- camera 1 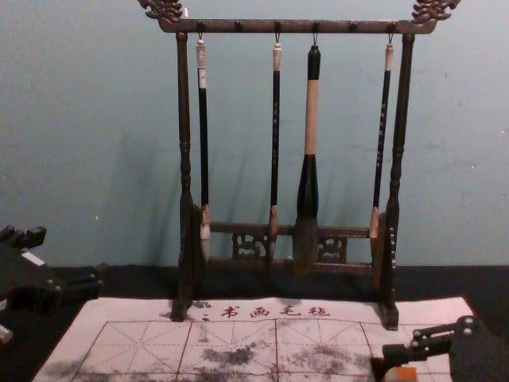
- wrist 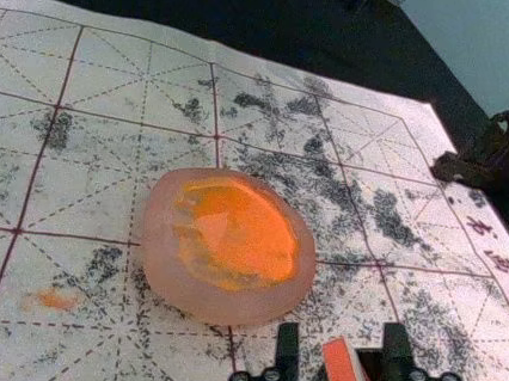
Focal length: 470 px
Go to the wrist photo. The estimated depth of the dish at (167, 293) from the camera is 21.6 centimetres.
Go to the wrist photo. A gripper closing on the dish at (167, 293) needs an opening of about 9.3 centimetres.
